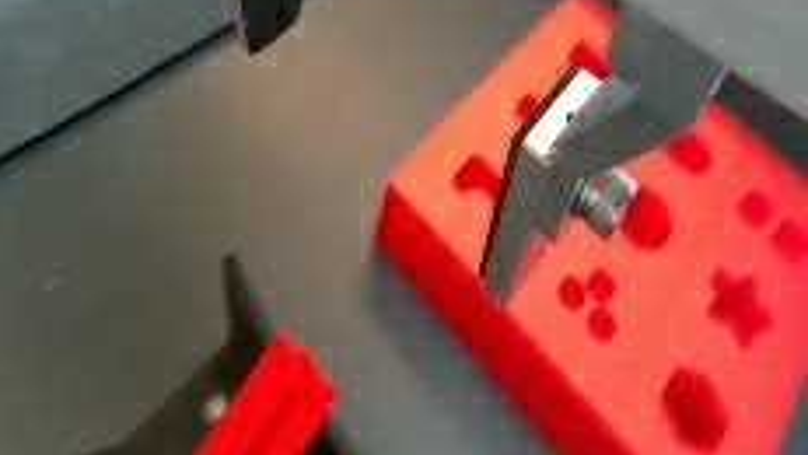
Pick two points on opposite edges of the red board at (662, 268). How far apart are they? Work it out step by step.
Physical size ≈ 23.9 cm
Endpoints: (522, 410), (774, 157)
Size in the image = √((774 − 522)² + (410 − 157)²) = 357 px
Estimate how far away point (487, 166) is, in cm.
34.5
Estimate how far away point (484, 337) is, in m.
0.326
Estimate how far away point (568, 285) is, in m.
0.320
